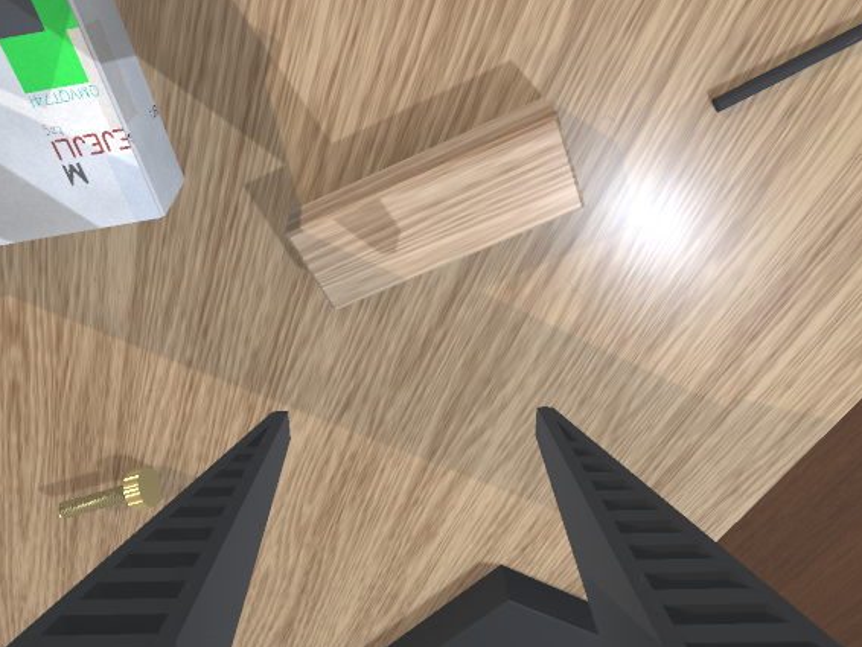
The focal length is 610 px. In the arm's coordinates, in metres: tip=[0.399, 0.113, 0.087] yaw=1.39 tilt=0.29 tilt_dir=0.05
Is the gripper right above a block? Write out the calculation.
Block: at (437, 206)
Going straight down, the gripper lands at: (397, 287)
Gap right in the image ≈ 0.013 m
Gap up in the image ≈ 0.044 m
Image right, in the arm's axes = (cos(yaw), sin(yaw)) = (cos(1.39), sin(1.39)) = (0.180, 0.984)
Image up, in the arm's axes = (-sin(yaw), cos(yaw)) = (-0.984, 0.180)
Move = gap right × image right + gap up × image up = 0.013 × (0.180, 0.984) + 0.044 × (-0.984, 0.180) = (-0.041, 0.021) m
New position = tip + move = (0.399, 0.113) + (-0.041, 0.021) = (0.358, 0.134) m
Length of the move = √((-0.041)² + 0.021²) = 0.046 m
Lined up (within 0.02 m)? 0.046 ≥ 0.02, so no
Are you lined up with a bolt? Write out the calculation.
Bolt: at (134, 492)
Going straight down, the gripper lands at: (397, 287)
Gap right in the image ≈ -0.122 m
Gap up in the image ≈ -0.091 m
Image right, in the arm's axes = (cos(yaw), sin(yaw)) = (cos(1.39), sin(1.39)) = (0.180, 0.984)
Image up, in the arm's axes = (-sin(yaw), cos(yaw)) = (-0.984, 0.180)
Move = gap right × image right + gap up × image up = -0.122 × (0.180, 0.984) + (-0.091) × (-0.984, 0.180) = (0.068, -0.136) m
New position = tip + move = (0.399, 0.113) + (0.068, -0.136) = (0.467, -0.023) m
Length of the move = √(0.068² + (-0.136)²) = 0.152 m
Lined up (within 0.02 m)? 0.152 ≥ 0.02, so no
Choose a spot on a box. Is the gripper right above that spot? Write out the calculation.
Box: at (501, 634)
Going straight down, the gripper lands at: (397, 287)
Gap right in the image ≈ 0.054 m
Gap up in the image ≈ -0.232 m
Image right, in the arm's axes = (cos(yaw), sin(yaw)) = (cos(1.39), sin(1.39)) = (0.180, 0.984)
Image up, in the arm's axes = (-sin(yaw), cos(yaw)) = (-0.984, 0.180)
Move = gap right × image right + gap up × image up = 0.054 × (0.180, 0.984) + (-0.232) × (-0.984, 0.180) = (0.238, 0.011) m
New position = tip + move = (0.399, 0.113) + (0.238, 0.011) = (0.637, 0.124) m
Length of the move = √(0.238² + 0.011²) = 0.238 m
Lined up (within 0.02 m)? 0.238 ≥ 0.02, so no
